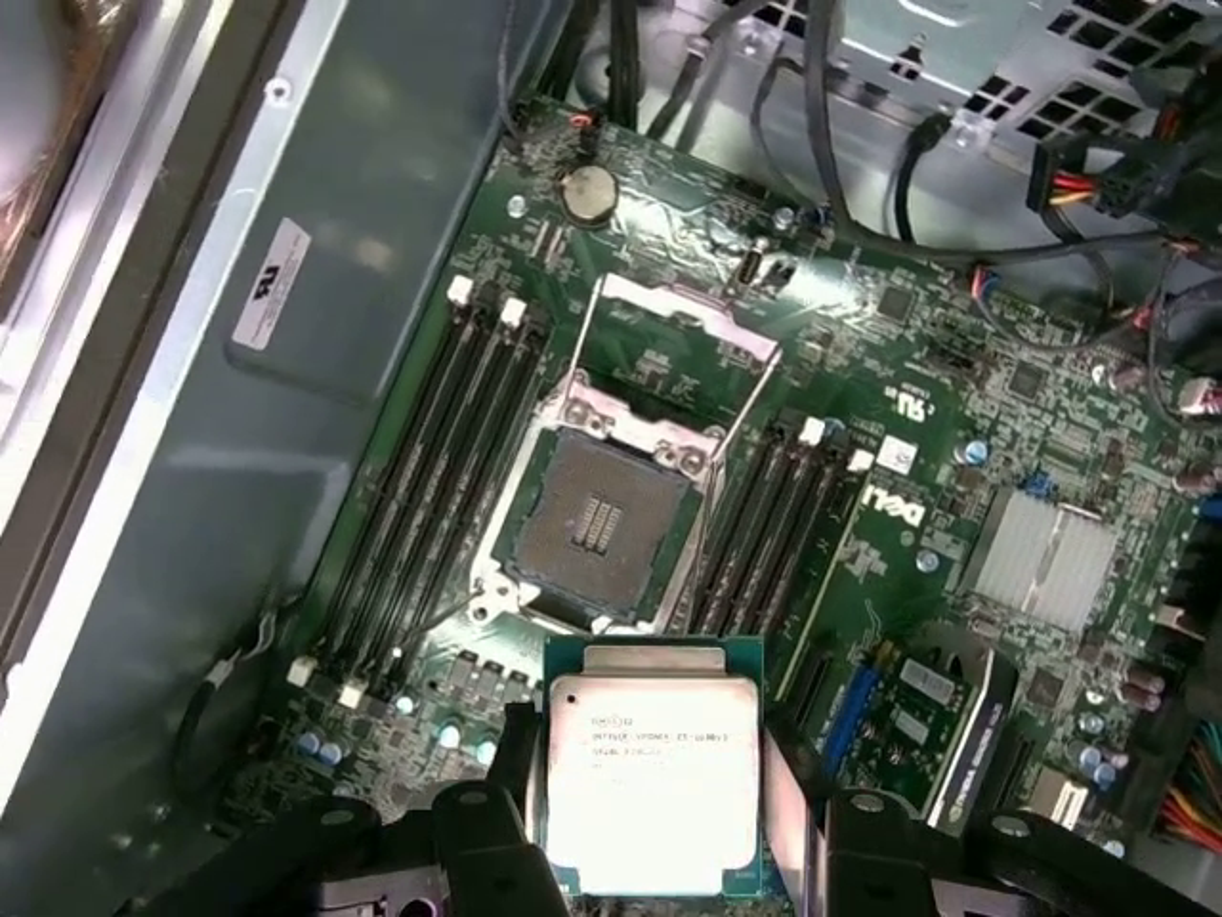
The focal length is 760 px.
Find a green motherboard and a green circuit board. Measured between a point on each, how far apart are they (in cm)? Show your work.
Green motherboard: at (829, 467), depth ≈ 27.4 cm
Green circuit board: at (888, 354), depth ≈ 28.5 cm
Difference in the image plane ≈ 5.0 cm
Depth difference = 28.5 - 27.4 = 1.1 cm
Distance = √(difference in the image plane² + depth difference²) = √(5.0² + 1.1²) = 5.1 cm
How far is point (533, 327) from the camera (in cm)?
26.5
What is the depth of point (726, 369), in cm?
28.3
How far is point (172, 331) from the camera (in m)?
0.133
